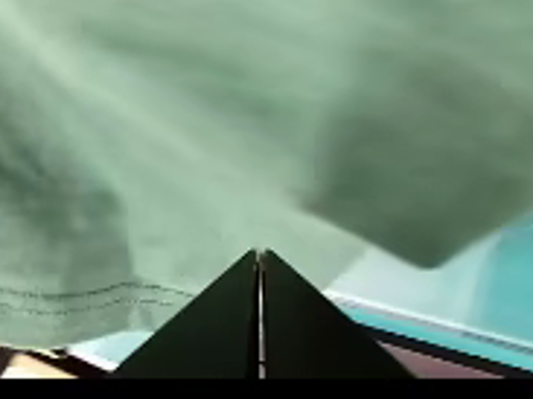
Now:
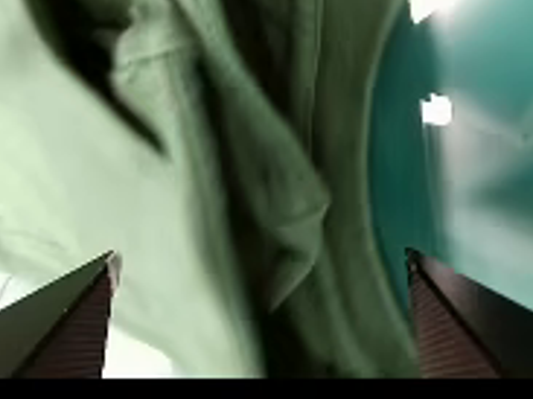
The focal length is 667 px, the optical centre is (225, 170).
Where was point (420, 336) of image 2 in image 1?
on the gripper
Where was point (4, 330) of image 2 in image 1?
on the gripper
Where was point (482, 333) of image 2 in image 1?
on the gripper
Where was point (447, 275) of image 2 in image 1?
on the gripper
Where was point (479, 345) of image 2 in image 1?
on the gripper
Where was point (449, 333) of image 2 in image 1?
on the gripper
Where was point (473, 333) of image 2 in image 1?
on the gripper
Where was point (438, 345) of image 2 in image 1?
on the gripper
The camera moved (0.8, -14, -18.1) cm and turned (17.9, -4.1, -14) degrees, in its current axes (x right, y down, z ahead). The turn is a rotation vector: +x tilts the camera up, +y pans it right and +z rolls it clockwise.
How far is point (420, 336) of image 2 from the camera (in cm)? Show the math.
Same point in image 1: it moves with the camera, so can't triangulate
Estimated depth ≈ 15.5 cm
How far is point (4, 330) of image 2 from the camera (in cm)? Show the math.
Same point in image 1: it moves with the camera, so can't triangulate
Estimated depth ≈ 12.1 cm
